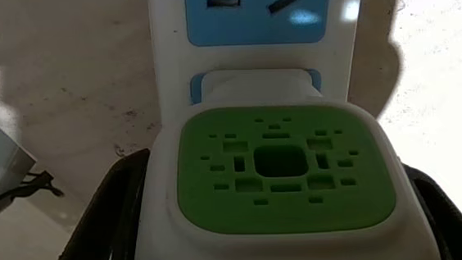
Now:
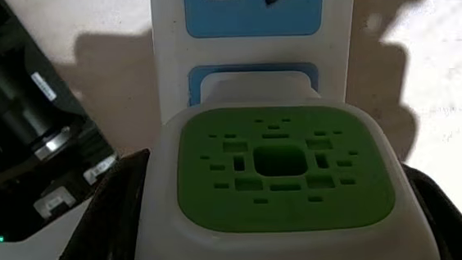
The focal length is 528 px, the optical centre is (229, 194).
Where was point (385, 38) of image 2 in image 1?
out of view
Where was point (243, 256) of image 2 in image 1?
moved
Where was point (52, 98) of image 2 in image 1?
out of view
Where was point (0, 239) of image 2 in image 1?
out of view
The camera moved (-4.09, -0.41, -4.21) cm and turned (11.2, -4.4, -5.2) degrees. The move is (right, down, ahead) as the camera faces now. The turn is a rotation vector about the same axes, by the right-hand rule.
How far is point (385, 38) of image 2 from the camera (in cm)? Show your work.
Same point in image 1: out of view, so can't triangulate
Depth by eye ≈ 17.4 cm
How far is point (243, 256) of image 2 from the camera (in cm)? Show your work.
Same point in image 1: it moved, so can't triangulate
Depth by eye ≈ 7.6 cm
